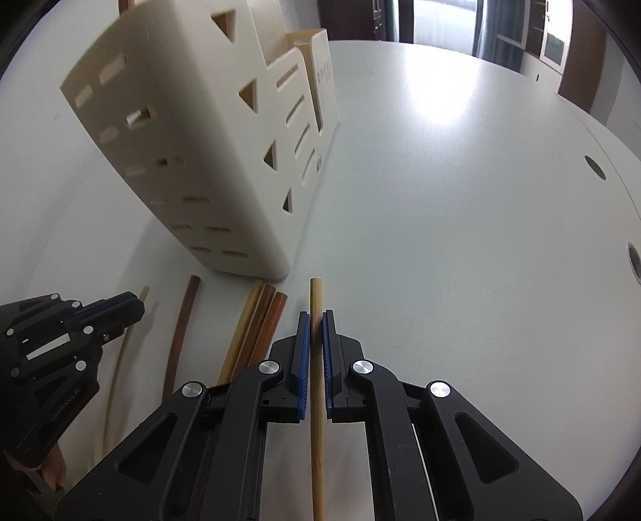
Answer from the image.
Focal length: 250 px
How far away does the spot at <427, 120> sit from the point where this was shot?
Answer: 21.9 cm.
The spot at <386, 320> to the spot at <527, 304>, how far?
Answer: 9.5 cm.
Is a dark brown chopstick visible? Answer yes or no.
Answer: Yes.
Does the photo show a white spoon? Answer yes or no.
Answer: No.
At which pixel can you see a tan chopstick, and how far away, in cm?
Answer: <317, 433>, 9.7 cm
